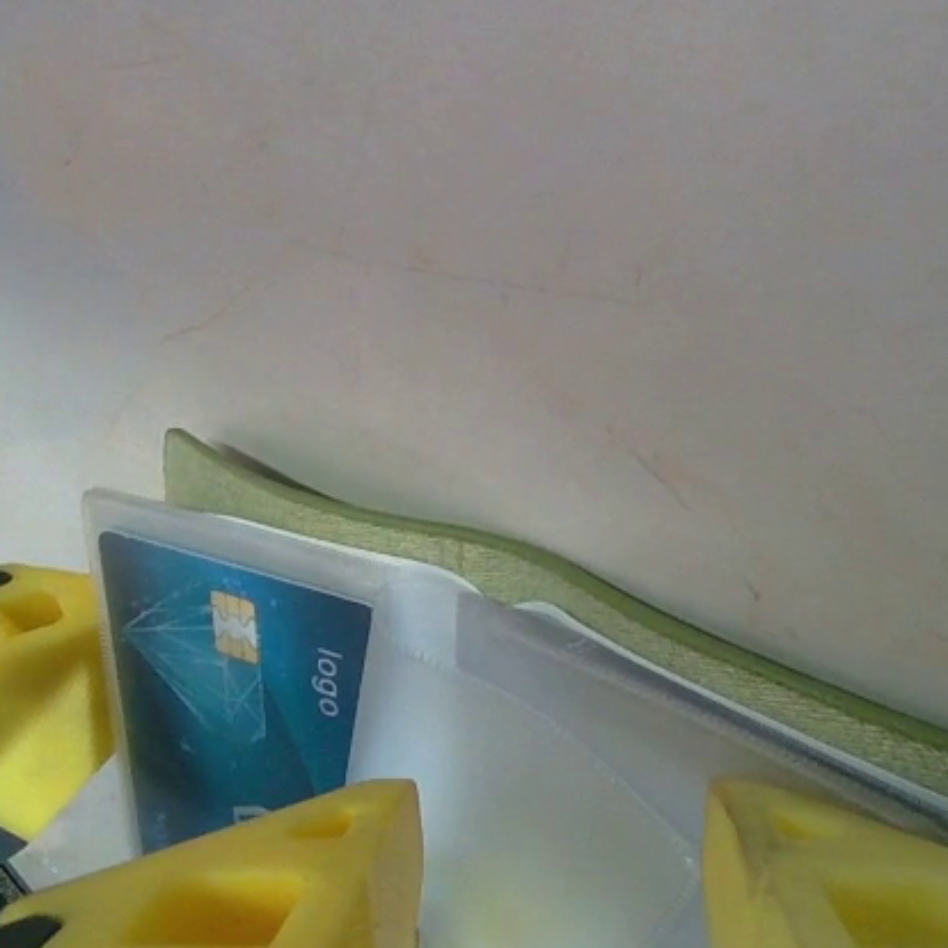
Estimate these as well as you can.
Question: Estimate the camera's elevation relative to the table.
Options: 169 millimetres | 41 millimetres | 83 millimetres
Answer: 83 millimetres

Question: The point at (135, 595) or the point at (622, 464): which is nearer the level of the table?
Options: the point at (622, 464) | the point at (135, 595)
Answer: the point at (622, 464)

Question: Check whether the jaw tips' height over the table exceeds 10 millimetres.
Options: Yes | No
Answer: Yes

